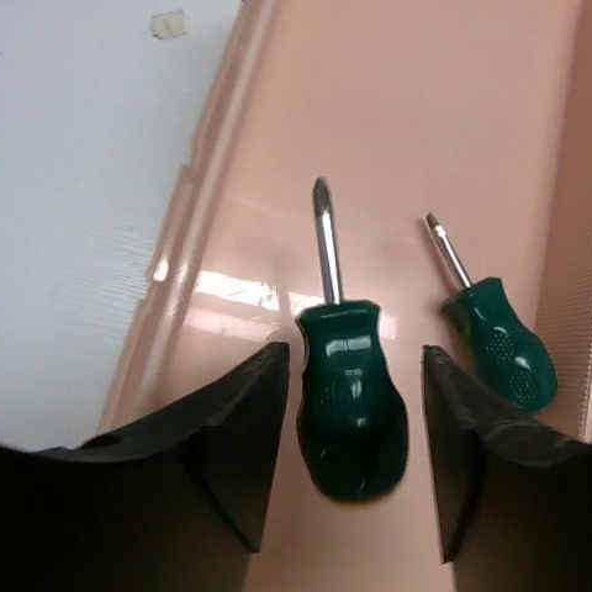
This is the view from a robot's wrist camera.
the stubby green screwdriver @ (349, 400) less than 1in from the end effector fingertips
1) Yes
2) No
1) Yes
